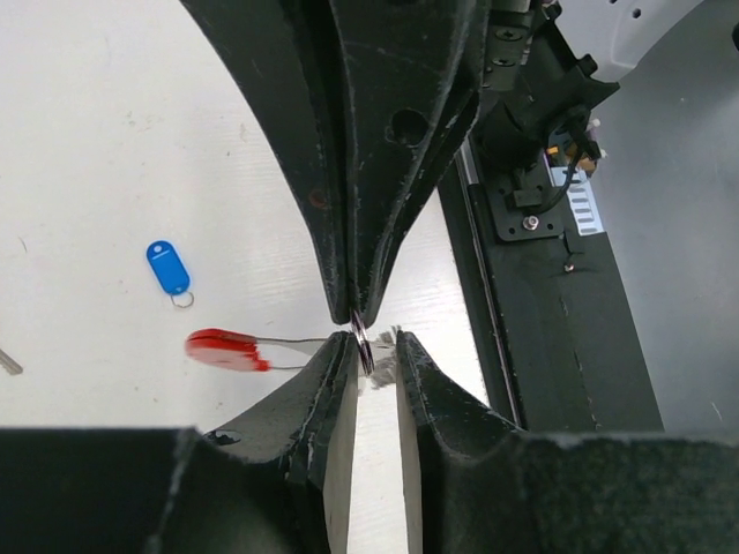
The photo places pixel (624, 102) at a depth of 536 millimeters.
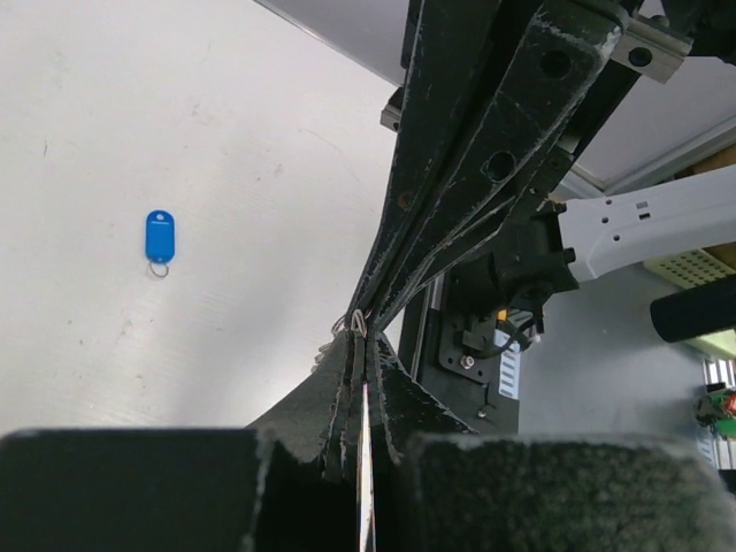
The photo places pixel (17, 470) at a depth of 32 millimeters.
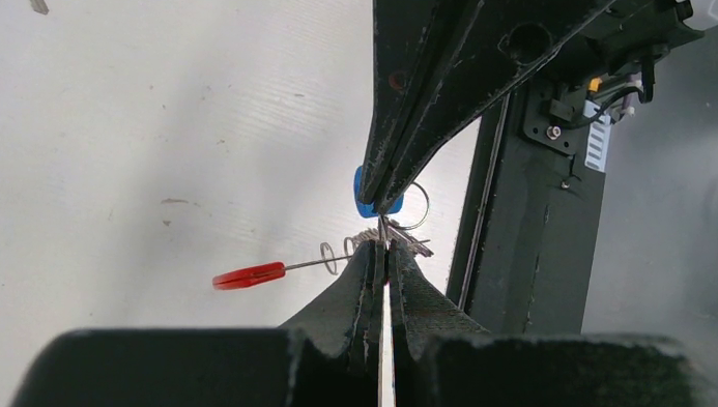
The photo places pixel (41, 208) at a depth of 315 millimeters.
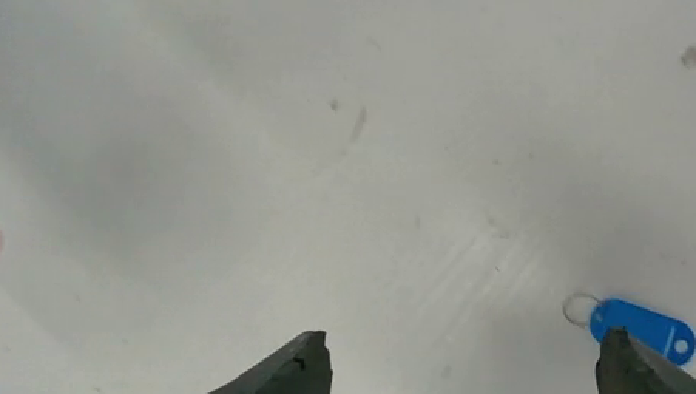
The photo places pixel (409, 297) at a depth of 319 millimeters.
